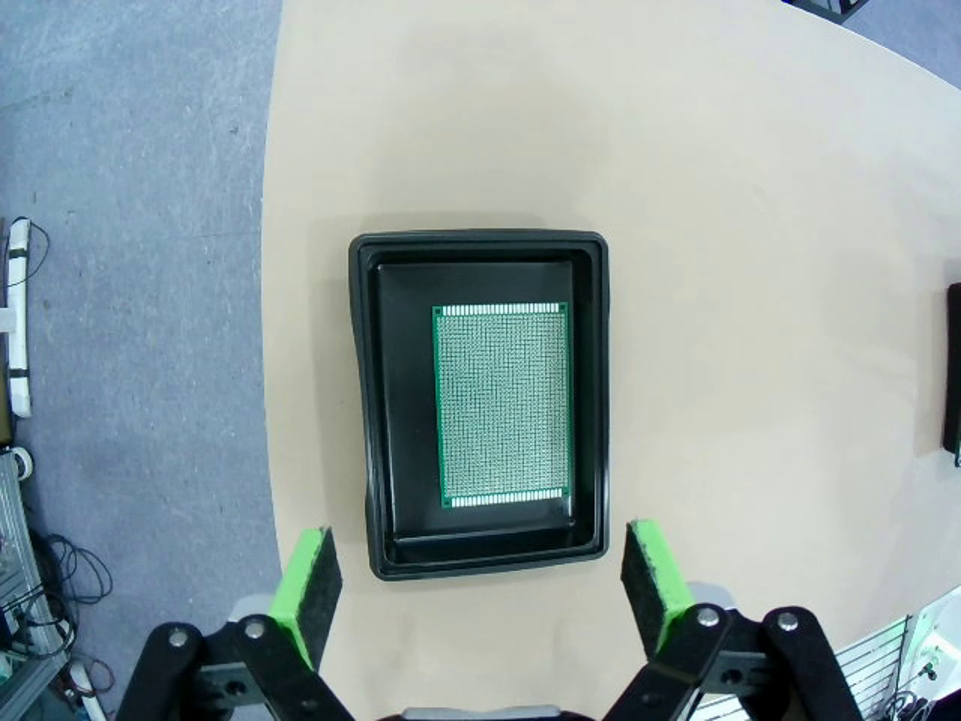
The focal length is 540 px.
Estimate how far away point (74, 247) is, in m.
1.031
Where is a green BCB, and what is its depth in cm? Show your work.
Pixel: (503, 407)
Endpoints: (500, 305), (507, 503)
Size in the image = sqrt((507 - 500)**2 + (503 - 305)**2) = 198 px
Real size ~ 11.9 cm
Depth = focal length * real size / size in the image = 540 * 11.9 / 198 = 32.5 cm
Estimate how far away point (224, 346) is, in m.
1.121
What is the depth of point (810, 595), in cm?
38.2
